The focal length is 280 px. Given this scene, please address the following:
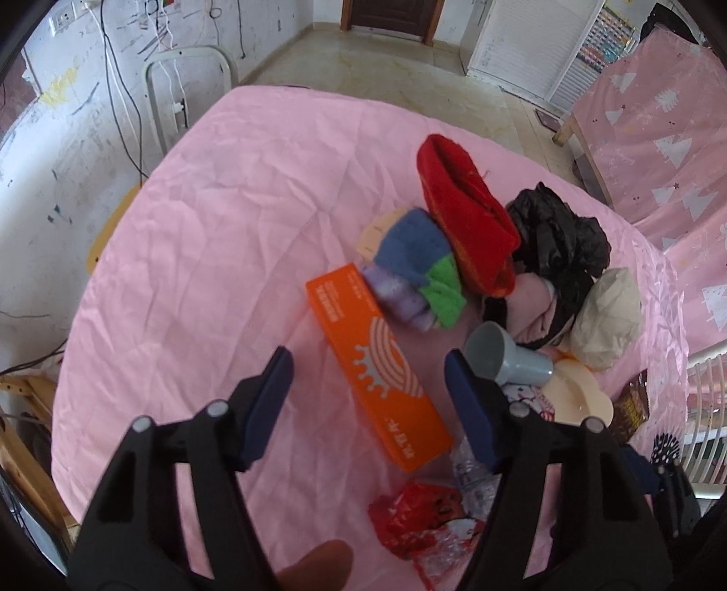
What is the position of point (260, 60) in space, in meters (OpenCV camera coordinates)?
(-0.711, -1.511, 1.306)

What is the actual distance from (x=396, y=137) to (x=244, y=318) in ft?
0.523

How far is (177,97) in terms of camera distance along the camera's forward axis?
0.765 m

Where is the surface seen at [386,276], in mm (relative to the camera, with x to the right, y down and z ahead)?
(8, -5, 116)

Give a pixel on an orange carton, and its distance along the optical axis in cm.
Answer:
(377, 364), 10.8 cm

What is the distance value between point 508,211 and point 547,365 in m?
0.085

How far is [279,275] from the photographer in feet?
0.454

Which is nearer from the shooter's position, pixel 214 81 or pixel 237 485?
pixel 237 485

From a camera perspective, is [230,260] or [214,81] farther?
[214,81]

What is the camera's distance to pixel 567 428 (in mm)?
64

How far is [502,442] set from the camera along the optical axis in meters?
0.064

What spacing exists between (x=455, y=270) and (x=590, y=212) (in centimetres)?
19.5

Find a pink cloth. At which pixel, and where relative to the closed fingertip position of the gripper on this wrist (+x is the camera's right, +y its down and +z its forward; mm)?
(205, 237), offset (-93, -64, 10)

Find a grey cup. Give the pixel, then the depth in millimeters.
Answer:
(505,359), 107 millimeters

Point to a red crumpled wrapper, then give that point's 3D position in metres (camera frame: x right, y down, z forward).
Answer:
(418, 518), at (0.020, 0.091, 0.081)

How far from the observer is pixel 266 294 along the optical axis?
13.4cm

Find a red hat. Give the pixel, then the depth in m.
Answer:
(464, 223), 0.101 m

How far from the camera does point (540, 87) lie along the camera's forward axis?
1.562 metres

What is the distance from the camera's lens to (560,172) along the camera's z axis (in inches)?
54.36

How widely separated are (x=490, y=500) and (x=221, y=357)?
0.136m

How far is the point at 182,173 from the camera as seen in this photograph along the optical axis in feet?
0.507

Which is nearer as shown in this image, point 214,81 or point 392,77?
point 214,81
